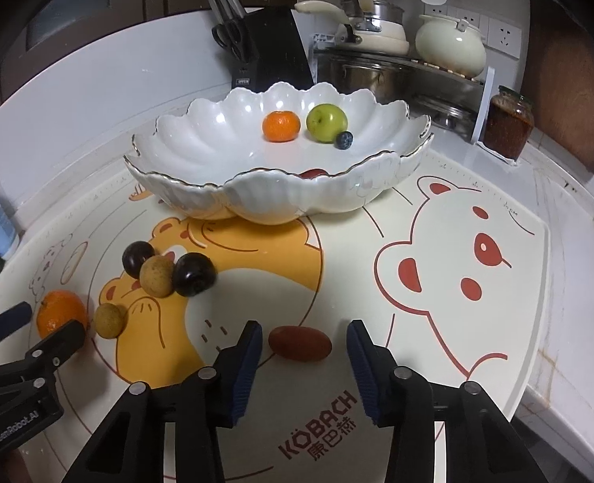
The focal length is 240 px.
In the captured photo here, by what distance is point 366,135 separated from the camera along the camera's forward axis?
10.44 inches

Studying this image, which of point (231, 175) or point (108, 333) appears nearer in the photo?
point (108, 333)

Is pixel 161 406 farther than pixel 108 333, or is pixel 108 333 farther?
pixel 108 333

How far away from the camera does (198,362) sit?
113mm

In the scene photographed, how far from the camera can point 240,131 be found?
0.975ft

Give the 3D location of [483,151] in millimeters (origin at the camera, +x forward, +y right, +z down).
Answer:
(345, 355, -184)

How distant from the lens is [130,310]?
0.135m

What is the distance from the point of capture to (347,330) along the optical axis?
11.0 cm

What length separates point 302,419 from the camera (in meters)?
0.092

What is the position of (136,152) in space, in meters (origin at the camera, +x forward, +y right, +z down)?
(0.173, -0.142, -0.082)

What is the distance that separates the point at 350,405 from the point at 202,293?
0.109 metres

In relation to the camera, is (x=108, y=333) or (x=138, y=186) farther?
(x=138, y=186)

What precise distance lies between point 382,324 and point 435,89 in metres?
0.637

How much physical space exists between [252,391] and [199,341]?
0.043 m

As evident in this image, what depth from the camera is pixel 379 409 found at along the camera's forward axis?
0.195ft

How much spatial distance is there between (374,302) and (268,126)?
9.09 inches

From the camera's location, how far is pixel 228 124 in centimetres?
29.3
